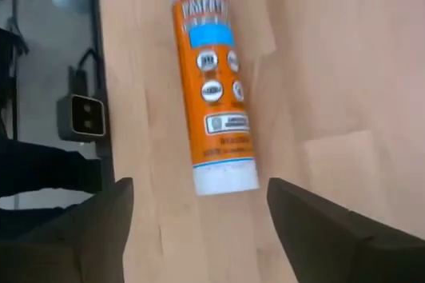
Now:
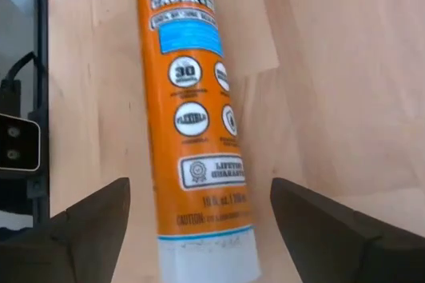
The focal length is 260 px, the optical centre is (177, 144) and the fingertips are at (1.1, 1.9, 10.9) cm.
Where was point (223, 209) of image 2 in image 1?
[233, 146]
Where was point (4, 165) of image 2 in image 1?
[84, 131]
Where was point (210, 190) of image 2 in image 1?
[224, 135]
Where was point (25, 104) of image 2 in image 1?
[90, 88]
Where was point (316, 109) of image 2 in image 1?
[300, 80]
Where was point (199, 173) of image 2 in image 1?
[217, 124]
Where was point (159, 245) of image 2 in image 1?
[193, 171]
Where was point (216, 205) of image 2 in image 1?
[228, 143]
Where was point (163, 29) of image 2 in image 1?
[191, 31]
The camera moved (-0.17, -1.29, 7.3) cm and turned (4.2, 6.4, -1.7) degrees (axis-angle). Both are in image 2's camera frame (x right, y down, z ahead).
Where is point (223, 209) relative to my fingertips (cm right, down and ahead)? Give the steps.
Match in image 1: (233, 146)
Lens distortion: small
With the camera's turn undone = (233, 146) rotated by (-4.2, -6.4, 1.7) degrees = (203, 166)
Shift in y = 166 - 209 = -43 px
Pixels from centre = 166 - 144 = 22 px
Depth = (focal length * move down - pixels from centre * move ahead) / shift = (260 * (-1.29) - 22 * 7.3) / (-43) = (-335.4 - 160.6) / (-43) = -496 / (-43) = 11.5 cm
Right of the camera = (x - centre x) * depth / focal length = (223 - 177) * 11.5 / 260 = 2.0 cm
Down from the camera = (y - centre y) * depth / focal length = (209 - 144) * 11.5 / 260 = 2.9 cm
From the fingertips = (right, down, depth) - fingertips = (2.0, 2.9, 11.5) - (1.1, 1.9, 10.9) = (0.9, 1.0, 0.6) cm
If I closed now, would that point be between the fingertips? maybe
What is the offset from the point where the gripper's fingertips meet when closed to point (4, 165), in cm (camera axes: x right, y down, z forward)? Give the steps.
Match in image 1: (84, 131)
Lens distortion: small
With the camera's turn undone = (84, 131) rotated by (-4.2, -6.4, 1.7) degrees = (50, 147)
Shift in x = 50 - 4 = 46 px
Pixels from centre = 50 - 177 = -127 px
Depth = (focal length * move right - pixels from centre * move ahead) / shift = (260 * (-0.17) - (-127) * 7.3) / 46 = (-44.2 - (-927.1)) / 46 = 882.9 / 46 = 19.2 cm
Right of the camera = (x - centre x) * depth / focal length = (4 - 177) * 19.2 / 260 = -12.8 cm
Down from the camera = (y - centre y) * depth / focal length = (165 - 144) * 19.2 / 260 = 1.6 cm
From the fingertips = (right, down, depth) - fingertips = (-12.8, 1.6, 19.2) - (1.1, 1.9, 10.9) = (-13.9, -0.3, 8.3) cm
If I closed now, would that point be between the fingertips? no
